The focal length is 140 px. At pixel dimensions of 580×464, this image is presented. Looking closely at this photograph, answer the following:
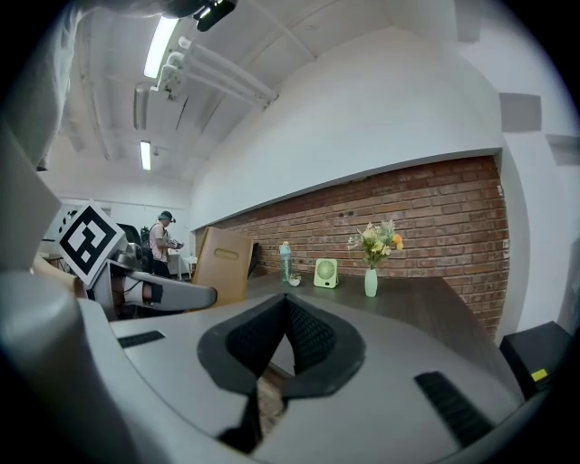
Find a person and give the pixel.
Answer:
(166,239)

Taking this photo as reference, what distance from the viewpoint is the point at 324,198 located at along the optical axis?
1070mm

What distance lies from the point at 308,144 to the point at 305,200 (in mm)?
479

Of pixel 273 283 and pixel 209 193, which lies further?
pixel 209 193

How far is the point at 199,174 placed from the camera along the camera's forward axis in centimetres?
339.8

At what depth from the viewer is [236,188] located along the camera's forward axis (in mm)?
1761

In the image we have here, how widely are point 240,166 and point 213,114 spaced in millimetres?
1237

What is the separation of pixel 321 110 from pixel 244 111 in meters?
1.630

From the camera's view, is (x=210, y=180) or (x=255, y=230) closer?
(x=255, y=230)

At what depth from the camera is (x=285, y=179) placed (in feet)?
3.858

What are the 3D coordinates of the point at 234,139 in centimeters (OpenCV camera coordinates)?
(-94.3, -154.7, 200.6)

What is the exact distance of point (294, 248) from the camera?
1.252 m

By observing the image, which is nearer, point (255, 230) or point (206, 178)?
point (255, 230)

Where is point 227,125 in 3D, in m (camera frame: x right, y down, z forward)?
(-1.149, -1.917, 2.041)

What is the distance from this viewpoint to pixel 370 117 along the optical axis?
2.272ft

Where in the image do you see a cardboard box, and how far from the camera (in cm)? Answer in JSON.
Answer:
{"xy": [223, 262], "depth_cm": 18.1}

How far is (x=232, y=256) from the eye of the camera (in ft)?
0.623

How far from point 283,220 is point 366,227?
775 mm

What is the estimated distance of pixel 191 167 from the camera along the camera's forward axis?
3212 millimetres
